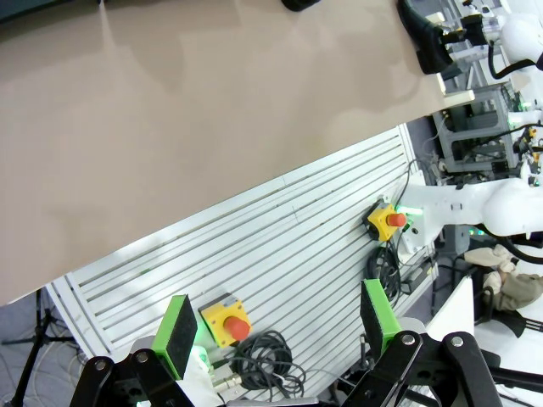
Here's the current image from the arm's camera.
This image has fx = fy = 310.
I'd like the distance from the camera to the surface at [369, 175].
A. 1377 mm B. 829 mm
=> B. 829 mm
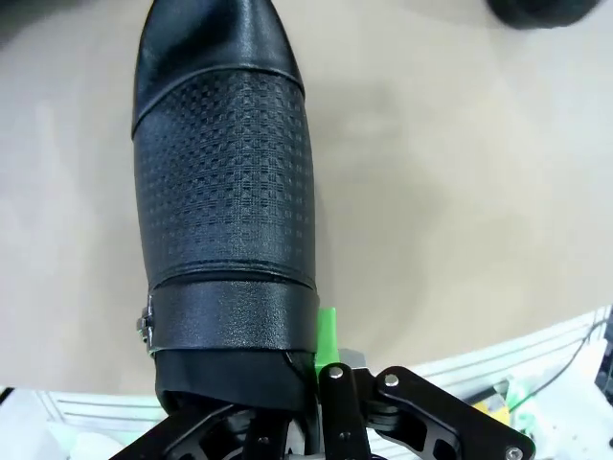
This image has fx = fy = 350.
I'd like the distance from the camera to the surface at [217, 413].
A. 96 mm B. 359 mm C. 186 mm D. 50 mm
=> A. 96 mm
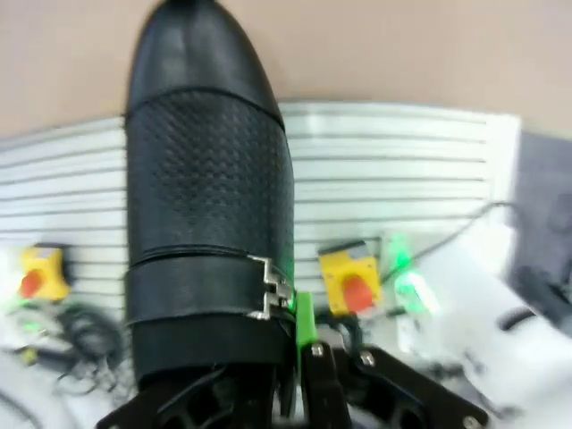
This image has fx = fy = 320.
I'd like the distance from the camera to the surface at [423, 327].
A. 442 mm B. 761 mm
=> A. 442 mm
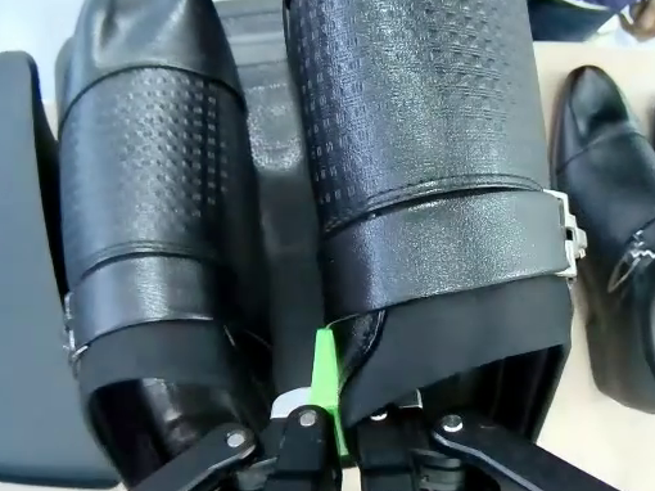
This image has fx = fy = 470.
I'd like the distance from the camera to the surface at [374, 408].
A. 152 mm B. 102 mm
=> B. 102 mm
